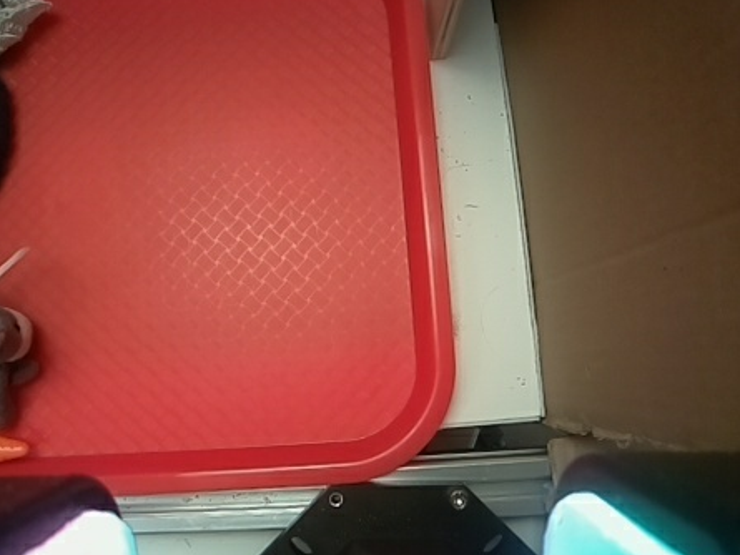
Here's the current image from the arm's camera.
(1) Say the depth of the point at (x=466, y=263).
(A) 0.596 metres
(B) 0.174 metres
(C) 0.094 metres
(D) 0.322 metres
Solution: (D)
(2) How far back from the lens is the point at (x=228, y=178)?
(A) 0.311 metres
(B) 0.457 metres
(C) 0.671 metres
Solution: (A)
(3) What is the depth value of the point at (x=233, y=388)?
(A) 0.493 metres
(B) 0.296 metres
Solution: (B)
(4) How far does the camera sit from the point at (x=250, y=270)?
(A) 0.067 metres
(B) 0.143 metres
(C) 0.306 metres
Solution: (C)
(5) depth from camera for the point at (x=336, y=183)
(A) 0.528 metres
(B) 0.317 metres
Solution: (B)
(6) Does the point at (x=78, y=50) sit beyond the 0.43 metres mark from the camera?
(A) Yes
(B) No
Solution: (B)
